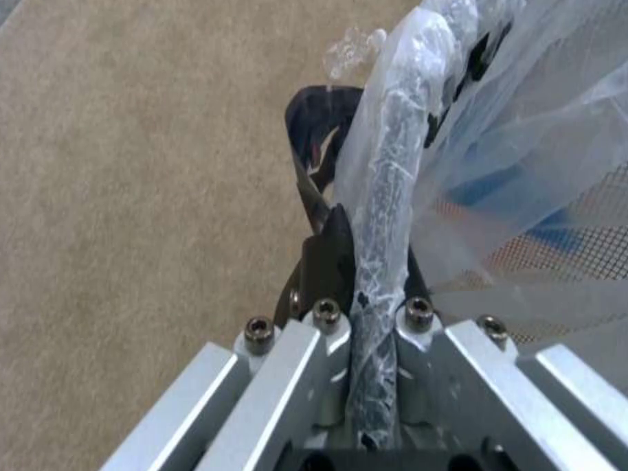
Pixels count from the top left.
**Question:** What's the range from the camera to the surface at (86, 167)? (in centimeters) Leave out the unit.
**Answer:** 48.2

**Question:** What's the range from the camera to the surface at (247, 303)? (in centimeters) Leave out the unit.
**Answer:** 43.9

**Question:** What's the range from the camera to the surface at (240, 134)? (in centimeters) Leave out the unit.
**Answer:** 54.9

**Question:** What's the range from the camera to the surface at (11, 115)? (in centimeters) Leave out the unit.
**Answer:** 49.8

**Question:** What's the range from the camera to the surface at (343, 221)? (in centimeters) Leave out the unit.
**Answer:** 12.5

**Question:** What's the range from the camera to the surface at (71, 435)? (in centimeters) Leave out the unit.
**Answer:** 35.3

